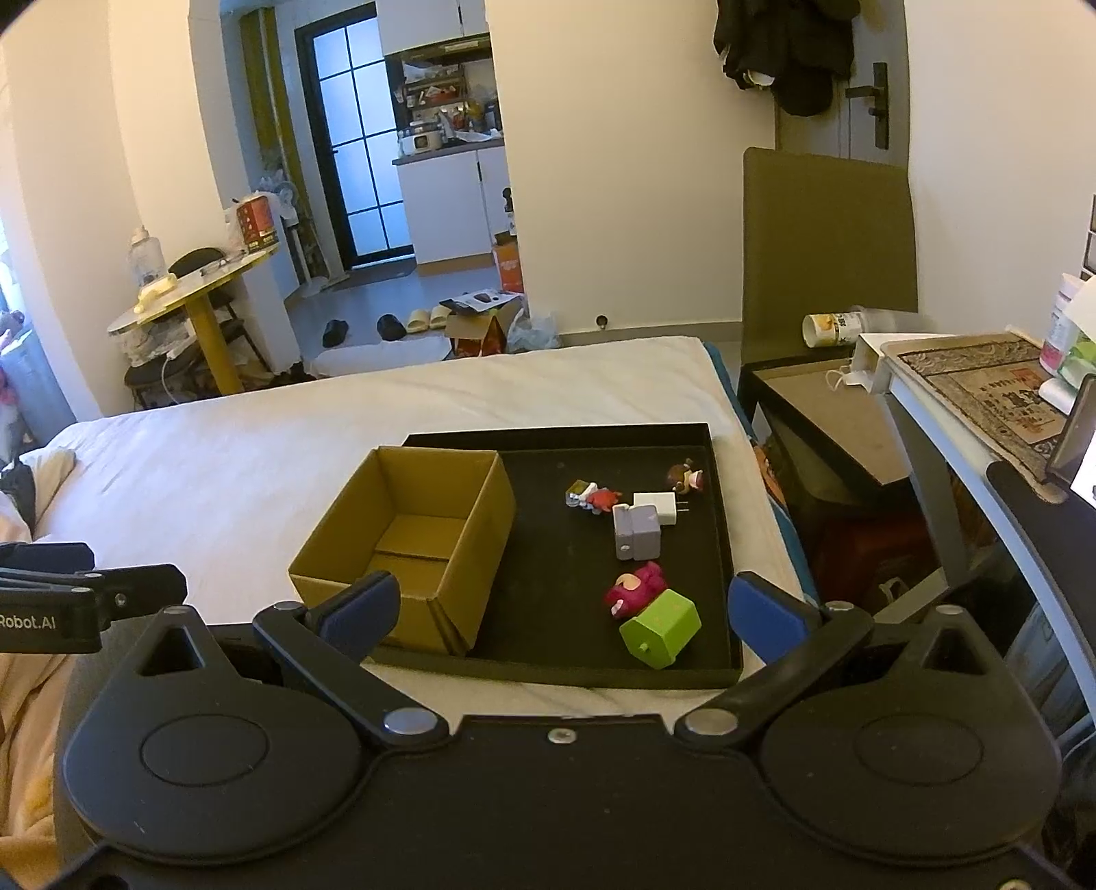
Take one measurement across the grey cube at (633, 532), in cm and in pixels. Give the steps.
Real size ~ 4.3 cm
Edges: (614, 532), (660, 532)
Apparent size = 660 - 614 = 46 px
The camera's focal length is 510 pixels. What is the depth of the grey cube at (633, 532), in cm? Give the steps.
Distance from the camera = focal length * real size / apparent size = 510 * 4.3 / 46 = 47.7 cm
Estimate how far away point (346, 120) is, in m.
2.558
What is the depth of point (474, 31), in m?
2.015
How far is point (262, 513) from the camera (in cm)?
61.2
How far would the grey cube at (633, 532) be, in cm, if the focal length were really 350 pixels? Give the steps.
Distance from the camera = focal length * real size / apparent size = 350 * 4.3 / 46 = 32.7 cm
